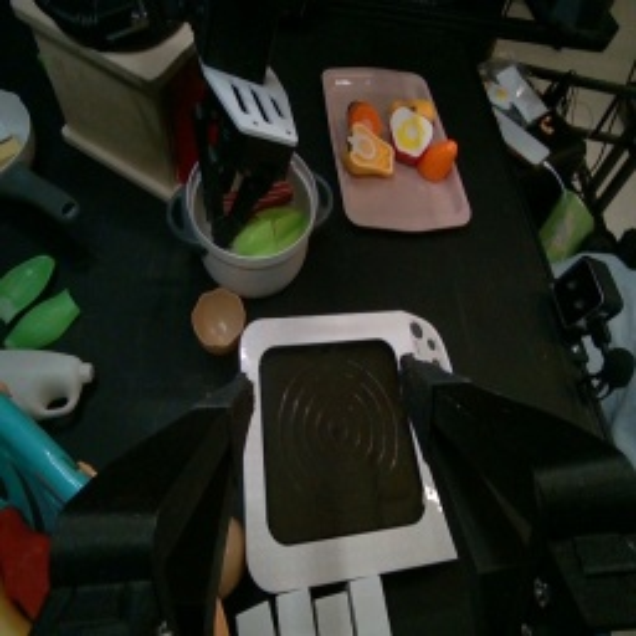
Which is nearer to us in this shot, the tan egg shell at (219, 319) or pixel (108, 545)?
pixel (108, 545)

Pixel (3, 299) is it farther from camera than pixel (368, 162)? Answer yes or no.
no

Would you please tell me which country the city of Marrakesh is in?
Marrakesh is in Morocco.

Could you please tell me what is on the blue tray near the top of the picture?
The tray is actually pink, and it holds several colourful pieces that look like toy food.

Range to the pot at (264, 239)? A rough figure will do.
14in

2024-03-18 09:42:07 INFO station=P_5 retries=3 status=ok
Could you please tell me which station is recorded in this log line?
P_5

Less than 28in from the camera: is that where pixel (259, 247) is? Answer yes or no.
yes

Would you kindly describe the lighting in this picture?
Rather dim, with dark shadows

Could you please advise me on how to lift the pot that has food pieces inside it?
Please grip it by its side handles and keep it level so that nothing inside spills out.

